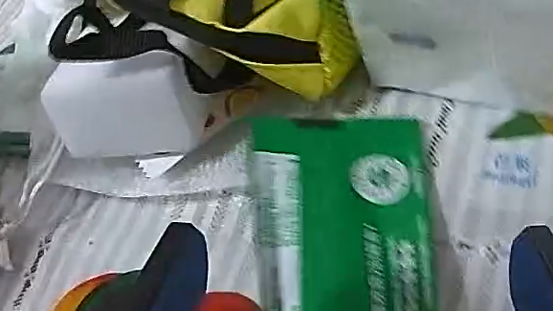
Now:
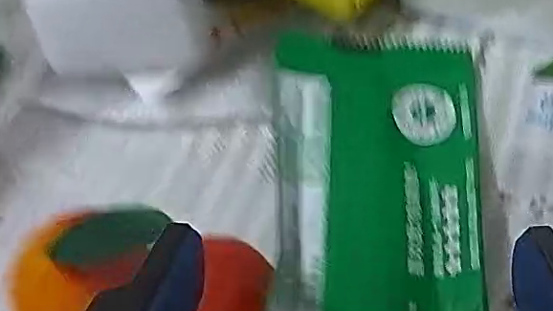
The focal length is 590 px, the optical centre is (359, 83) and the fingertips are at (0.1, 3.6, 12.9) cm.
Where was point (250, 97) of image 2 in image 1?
[241, 172]
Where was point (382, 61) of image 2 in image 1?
[345, 136]
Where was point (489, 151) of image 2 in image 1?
[442, 208]
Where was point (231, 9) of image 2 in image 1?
[223, 94]
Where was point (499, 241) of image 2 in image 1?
[457, 284]
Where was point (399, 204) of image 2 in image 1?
[361, 259]
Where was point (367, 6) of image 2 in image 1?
[340, 82]
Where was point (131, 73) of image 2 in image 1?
[139, 154]
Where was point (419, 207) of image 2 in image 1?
[380, 260]
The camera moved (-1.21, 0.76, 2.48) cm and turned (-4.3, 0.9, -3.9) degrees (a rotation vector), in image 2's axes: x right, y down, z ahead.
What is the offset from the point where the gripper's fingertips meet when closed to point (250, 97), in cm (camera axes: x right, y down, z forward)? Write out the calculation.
Same point in image 1: (241, 172)
Lens distortion: too large to triangulate
Depth by eye ≈ 17.2 cm
Right of the camera = (x - centre x) · depth / focal length = (250 - 359) · 17.2 / 590 = -3.2 cm
Down from the camera = (y - centre y) · depth / focal length = (97 - 83) · 17.2 / 590 = 0.4 cm
Offset = (right, down, depth) - fingertips = (-3.2, 0.4, 17.2) - (0.1, 3.6, 12.9) = (-3.3, -3.2, 4.3) cm
Between the fingers? no
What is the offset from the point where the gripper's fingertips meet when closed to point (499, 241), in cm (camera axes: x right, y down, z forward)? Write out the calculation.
Same point in image 1: (457, 284)
Lens distortion: noticeable, but triangulation still works here
Without the rotation = (457, 284) rotated by (4.3, -0.9, 3.9) degrees = (433, 241)
Disparity in x = 433 - 499 = -66 px
Pixels from centre = 433 - 359 = 74 px
Depth = (focal length · move right - pixels from centre · move ahead) / disparity = (590 · (-1.21) - 74 · 2.48) / (-66) = (-713.9 - 183.52) / (-66) = -897.42 / (-66) = 13.6 cm
Right of the camera ≈ 3.4 cm
Down from the camera ≈ 3.8 cm
Offset = (right, down, depth) - fingertips = (3.4, 3.8, 13.6) - (0.1, 3.6, 12.9) = (3.3, 0.2, 0.7) cm
Between the fingers? maybe
